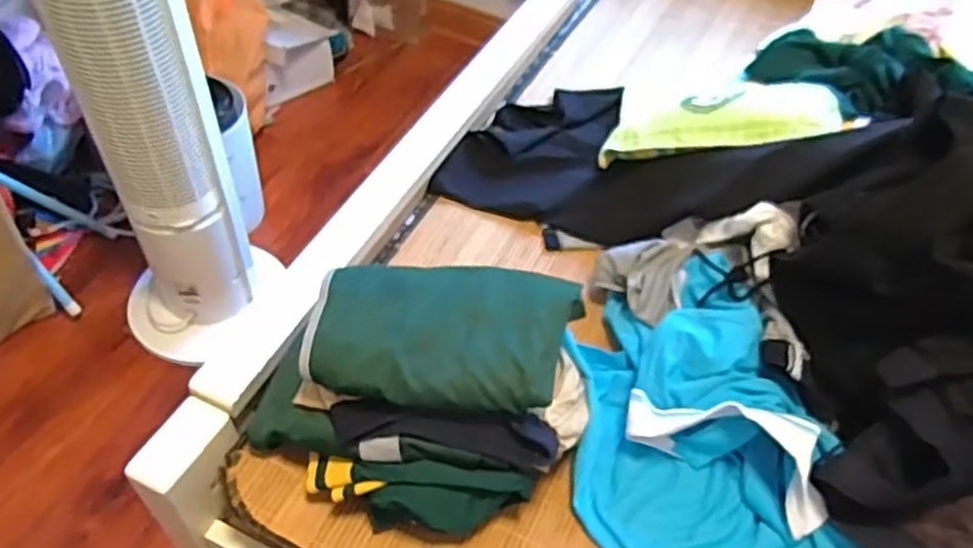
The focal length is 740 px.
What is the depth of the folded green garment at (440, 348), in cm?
70.4
